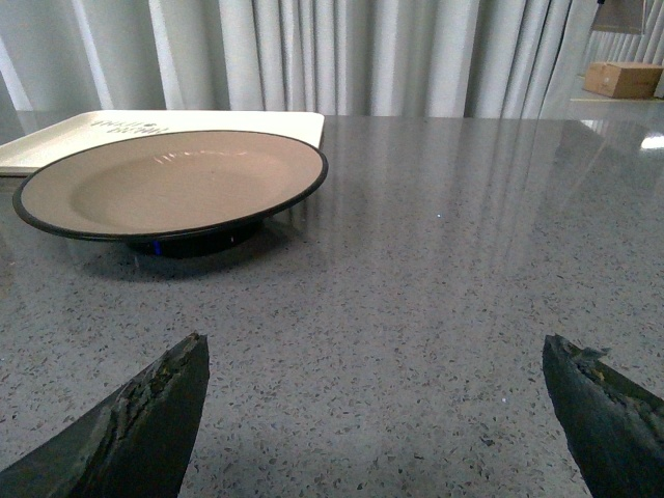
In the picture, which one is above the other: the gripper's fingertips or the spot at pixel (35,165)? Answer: The spot at pixel (35,165)
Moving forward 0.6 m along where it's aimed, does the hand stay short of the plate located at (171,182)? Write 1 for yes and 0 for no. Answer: 0
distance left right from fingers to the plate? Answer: Left by 0.159 m
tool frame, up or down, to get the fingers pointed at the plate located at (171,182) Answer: Down
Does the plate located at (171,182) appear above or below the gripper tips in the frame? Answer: Above
